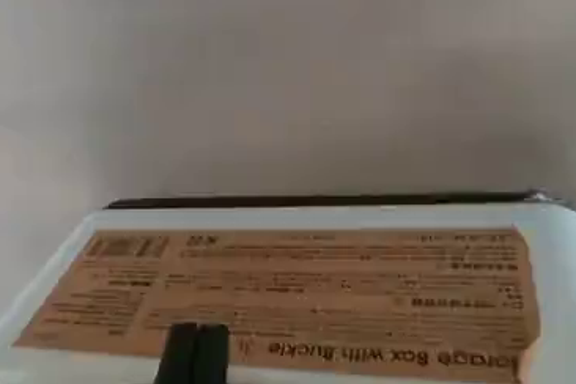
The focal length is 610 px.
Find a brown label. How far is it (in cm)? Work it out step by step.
Pixel: (435, 304)
Opposite edges: (41, 306), (535, 306)
Apparent size = 535 − 41 = 494 px
Physical size ≈ 14.9 cm
Depth = focal length × physical size ÷ apparent size = 610 × 14.9 ÷ 494 = 18.4 cm
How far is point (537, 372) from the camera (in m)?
0.142
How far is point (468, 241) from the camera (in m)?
0.191
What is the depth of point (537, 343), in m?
0.150
